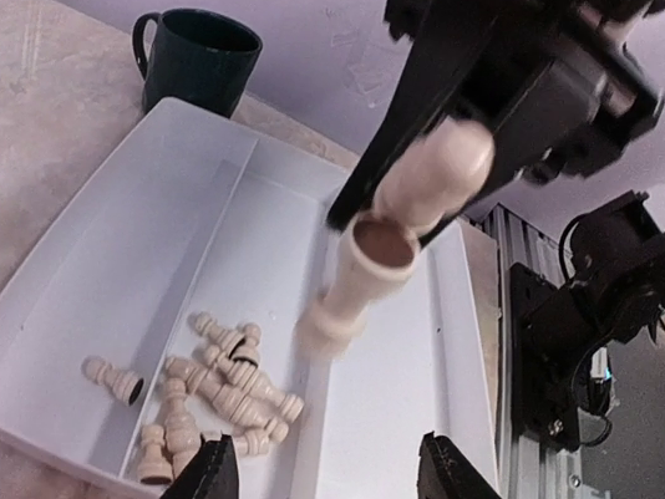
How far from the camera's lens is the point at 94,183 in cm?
22.7

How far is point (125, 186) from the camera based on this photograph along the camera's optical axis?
0.896 feet

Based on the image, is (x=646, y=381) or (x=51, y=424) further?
(x=646, y=381)

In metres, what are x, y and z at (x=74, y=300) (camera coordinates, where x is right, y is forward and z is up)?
(-0.139, 0.208, -0.028)

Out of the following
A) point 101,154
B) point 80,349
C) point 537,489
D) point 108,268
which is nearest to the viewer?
point 80,349

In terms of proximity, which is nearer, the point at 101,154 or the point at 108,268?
the point at 108,268

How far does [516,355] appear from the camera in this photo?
0.338 meters

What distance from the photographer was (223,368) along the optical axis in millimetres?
215

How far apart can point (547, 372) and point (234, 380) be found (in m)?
0.258

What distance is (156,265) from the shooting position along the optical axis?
248mm

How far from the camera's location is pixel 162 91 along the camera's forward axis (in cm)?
31.7

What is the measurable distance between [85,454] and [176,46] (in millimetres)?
274

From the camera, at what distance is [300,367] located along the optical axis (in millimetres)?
244

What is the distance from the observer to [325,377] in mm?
224

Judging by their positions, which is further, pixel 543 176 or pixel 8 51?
pixel 8 51

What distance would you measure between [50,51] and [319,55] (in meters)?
0.300

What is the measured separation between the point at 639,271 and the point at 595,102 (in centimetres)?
20.3

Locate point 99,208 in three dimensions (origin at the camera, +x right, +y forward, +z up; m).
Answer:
(-0.145, 0.247, 0.025)

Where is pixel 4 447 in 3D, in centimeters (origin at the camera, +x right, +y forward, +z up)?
(-14.6, 14.4, -9.0)

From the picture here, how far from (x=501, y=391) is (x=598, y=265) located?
119 millimetres

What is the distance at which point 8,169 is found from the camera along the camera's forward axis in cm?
24.0

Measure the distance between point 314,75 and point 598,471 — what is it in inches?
19.87

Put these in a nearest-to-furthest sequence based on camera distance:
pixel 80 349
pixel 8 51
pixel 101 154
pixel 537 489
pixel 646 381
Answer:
pixel 80 349, pixel 537 489, pixel 101 154, pixel 8 51, pixel 646 381
